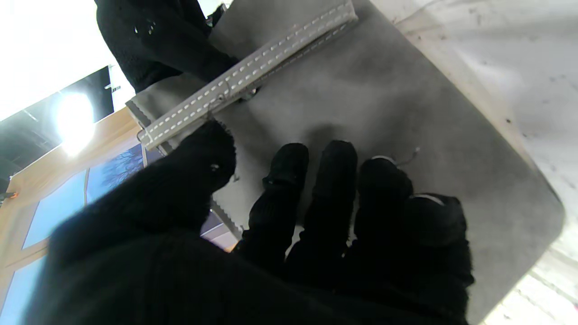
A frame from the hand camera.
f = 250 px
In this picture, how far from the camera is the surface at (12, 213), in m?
Depth: 0.828 m.

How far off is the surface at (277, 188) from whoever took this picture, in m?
The camera is 0.126 m from the surface at (277, 188).

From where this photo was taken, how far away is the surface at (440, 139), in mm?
Roughly 144 mm from the viewpoint.

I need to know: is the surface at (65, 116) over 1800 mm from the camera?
yes

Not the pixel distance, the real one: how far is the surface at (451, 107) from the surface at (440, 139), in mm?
Roughly 20 mm.

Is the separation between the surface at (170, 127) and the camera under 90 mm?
no

